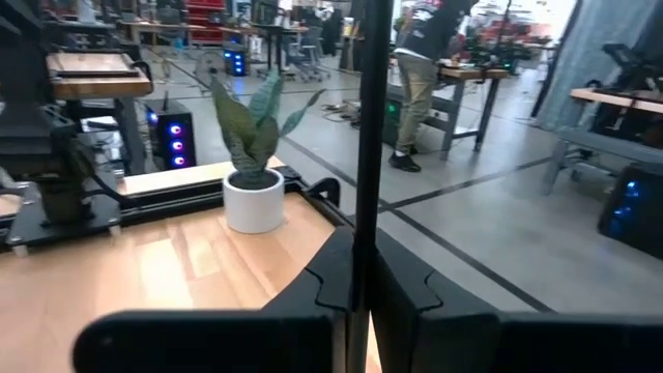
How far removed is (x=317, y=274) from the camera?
0.072 metres

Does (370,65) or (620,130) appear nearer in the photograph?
(370,65)

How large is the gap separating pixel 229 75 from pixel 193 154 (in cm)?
360.3

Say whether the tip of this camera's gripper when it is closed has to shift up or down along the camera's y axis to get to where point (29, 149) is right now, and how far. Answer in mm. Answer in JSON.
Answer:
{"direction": "up", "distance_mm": 61}

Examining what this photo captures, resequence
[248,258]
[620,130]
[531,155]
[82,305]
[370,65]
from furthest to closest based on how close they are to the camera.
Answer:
[531,155], [620,130], [248,258], [82,305], [370,65]

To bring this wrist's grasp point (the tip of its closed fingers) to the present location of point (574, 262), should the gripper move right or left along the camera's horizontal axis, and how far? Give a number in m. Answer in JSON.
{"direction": "right", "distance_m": 1.378}

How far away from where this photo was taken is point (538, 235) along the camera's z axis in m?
2.124

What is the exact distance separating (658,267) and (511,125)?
9.424 ft

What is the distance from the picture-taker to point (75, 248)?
1.526 ft

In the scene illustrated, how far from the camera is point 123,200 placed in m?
0.533

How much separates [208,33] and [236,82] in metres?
1.092

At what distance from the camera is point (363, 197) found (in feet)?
0.294

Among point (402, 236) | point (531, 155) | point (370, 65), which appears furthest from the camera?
point (531, 155)

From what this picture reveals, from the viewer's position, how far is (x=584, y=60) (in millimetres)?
3938

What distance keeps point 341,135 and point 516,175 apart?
1.749 meters

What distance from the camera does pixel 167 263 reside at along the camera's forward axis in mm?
450

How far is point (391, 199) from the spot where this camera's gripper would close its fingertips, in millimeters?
2373

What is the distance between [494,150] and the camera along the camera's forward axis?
11.576 feet

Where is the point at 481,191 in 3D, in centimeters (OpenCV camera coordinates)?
(120.0, 5.5, 265.9)

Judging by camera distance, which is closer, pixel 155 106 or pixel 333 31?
pixel 155 106

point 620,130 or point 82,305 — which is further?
point 620,130

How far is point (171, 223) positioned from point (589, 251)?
7.752 feet

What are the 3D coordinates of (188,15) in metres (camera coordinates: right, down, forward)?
(-2.282, -2.722, 5.371)

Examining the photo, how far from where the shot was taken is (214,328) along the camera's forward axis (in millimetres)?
34

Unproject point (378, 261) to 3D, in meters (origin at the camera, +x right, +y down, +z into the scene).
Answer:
(0.012, 0.019, 0.085)

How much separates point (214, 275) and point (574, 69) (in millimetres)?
4961

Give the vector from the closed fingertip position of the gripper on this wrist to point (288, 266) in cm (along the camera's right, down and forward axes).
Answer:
(-6.7, 9.5, 35.2)
